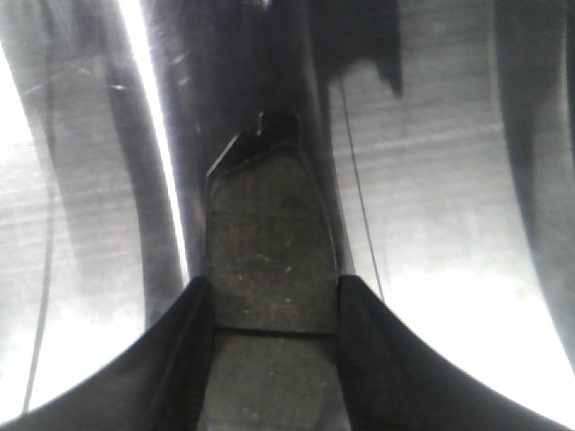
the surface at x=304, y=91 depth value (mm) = 135
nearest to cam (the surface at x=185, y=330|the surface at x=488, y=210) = surface at x=185, y=330
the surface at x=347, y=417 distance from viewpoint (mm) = 123
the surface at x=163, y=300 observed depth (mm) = 150
